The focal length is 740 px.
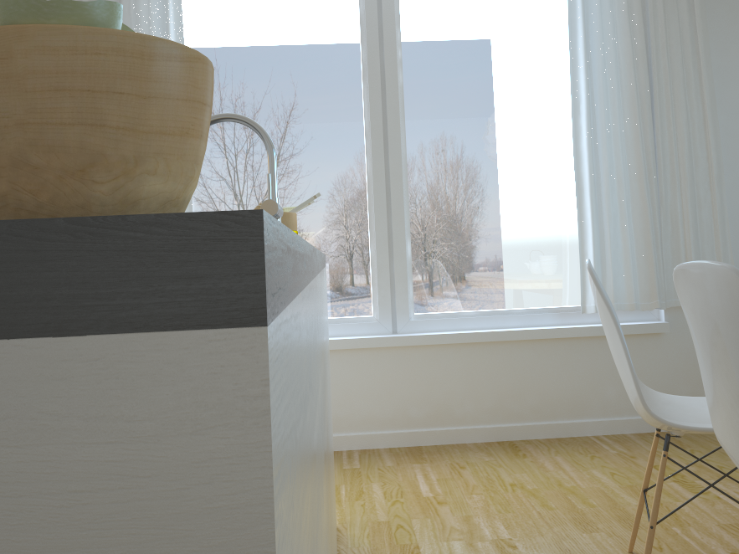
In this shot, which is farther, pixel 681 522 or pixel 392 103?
pixel 392 103

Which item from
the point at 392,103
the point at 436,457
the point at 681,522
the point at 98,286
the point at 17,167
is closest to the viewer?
the point at 98,286

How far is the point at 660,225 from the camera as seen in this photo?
144 inches

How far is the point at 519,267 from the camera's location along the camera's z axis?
3.82m

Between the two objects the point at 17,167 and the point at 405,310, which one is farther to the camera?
the point at 405,310

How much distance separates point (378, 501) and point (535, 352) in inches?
48.9

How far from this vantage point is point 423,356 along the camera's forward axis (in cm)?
371

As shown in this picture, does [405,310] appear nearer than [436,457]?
No

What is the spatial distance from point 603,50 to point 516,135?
0.59 meters

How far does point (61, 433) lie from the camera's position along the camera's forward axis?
9.8 inches

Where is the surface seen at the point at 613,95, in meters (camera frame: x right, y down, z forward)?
(1.22, -0.90, 3.64)

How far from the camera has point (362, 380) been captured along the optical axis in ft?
12.1

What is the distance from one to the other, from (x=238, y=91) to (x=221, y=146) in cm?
30

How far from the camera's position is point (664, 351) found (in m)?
3.77

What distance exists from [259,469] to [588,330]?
11.9 feet

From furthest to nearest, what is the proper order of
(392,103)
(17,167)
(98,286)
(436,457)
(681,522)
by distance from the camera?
(392,103), (436,457), (681,522), (17,167), (98,286)

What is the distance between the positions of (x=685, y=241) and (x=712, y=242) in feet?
0.49

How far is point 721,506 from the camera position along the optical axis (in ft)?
8.81

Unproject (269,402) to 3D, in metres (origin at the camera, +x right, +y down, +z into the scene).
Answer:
(-0.03, 0.04, 0.25)

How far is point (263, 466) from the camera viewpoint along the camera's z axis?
0.83 feet

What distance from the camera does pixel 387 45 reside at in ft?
12.2

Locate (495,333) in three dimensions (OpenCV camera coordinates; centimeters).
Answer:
(62, 28, 368)

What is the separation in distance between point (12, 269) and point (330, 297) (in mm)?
3527
